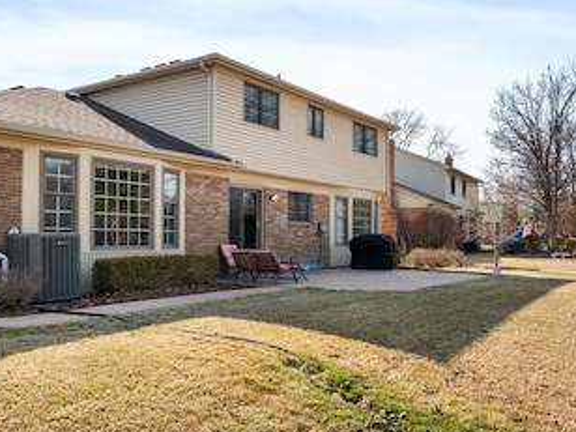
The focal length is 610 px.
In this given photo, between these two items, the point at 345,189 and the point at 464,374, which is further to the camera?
the point at 345,189

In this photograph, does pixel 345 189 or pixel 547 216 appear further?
pixel 547 216

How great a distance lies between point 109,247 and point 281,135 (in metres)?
7.02

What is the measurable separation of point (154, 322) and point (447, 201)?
34.6m

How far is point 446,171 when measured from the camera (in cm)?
3963

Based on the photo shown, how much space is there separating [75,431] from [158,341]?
2.07 m

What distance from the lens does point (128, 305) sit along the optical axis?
9313 mm

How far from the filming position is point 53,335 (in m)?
6.76

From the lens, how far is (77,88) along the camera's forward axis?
17.0 metres

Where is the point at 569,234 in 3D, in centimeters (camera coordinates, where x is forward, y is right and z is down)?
(3080, 1371, 99)

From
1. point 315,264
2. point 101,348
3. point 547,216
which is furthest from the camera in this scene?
point 547,216

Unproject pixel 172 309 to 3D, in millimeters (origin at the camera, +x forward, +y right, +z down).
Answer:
(8722, -1697, 1377)

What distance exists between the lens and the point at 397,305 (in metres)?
9.03

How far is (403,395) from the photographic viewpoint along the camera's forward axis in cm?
502

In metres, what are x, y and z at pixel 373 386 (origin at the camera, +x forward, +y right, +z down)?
(5.20, 0.72, 1.47)

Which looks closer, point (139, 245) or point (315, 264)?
point (139, 245)

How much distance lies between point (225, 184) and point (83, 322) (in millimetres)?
7470

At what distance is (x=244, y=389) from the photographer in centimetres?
485

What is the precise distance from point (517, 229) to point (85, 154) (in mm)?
34814

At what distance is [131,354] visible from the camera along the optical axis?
5.76 meters

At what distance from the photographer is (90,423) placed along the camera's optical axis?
14.1 feet

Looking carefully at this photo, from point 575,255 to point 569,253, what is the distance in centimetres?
68

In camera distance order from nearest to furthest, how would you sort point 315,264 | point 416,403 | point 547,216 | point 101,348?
point 416,403, point 101,348, point 315,264, point 547,216
